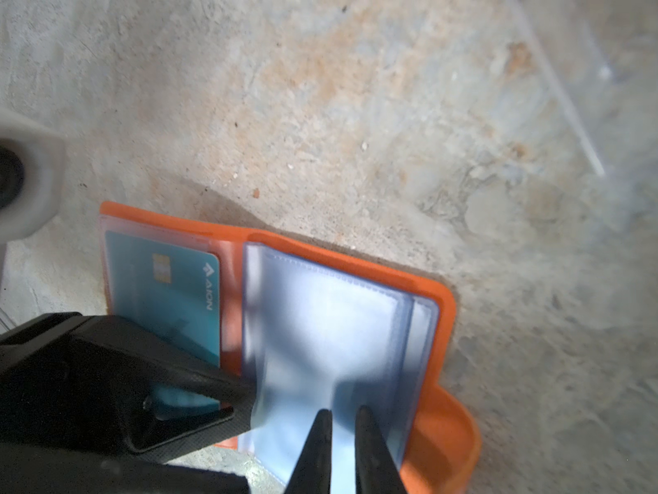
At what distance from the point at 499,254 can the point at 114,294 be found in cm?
14.8

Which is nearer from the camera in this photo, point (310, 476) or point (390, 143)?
point (310, 476)

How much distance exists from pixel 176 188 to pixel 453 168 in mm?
122

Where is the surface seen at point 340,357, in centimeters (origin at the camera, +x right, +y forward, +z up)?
(0.4, 9.3, -3.6)

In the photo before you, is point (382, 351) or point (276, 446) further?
point (276, 446)

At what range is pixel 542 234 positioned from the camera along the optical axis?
0.065 metres

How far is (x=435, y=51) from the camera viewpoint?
7.2 cm

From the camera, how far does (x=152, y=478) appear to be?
0.069 m

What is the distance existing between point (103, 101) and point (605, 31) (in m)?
0.201

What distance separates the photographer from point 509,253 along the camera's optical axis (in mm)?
69

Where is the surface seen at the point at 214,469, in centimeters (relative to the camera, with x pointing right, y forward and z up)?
(-6.7, 15.8, -12.2)

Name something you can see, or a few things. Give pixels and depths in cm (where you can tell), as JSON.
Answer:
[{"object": "teal card", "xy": [163, 291], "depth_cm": 11.5}, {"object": "raised clear sleeve page", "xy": [325, 334]}]

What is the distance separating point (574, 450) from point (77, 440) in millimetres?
173

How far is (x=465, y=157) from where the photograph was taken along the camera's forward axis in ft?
0.234

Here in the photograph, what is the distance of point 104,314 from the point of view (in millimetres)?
199

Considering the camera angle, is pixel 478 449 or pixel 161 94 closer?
pixel 478 449

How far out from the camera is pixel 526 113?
64 mm

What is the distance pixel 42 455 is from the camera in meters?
0.066
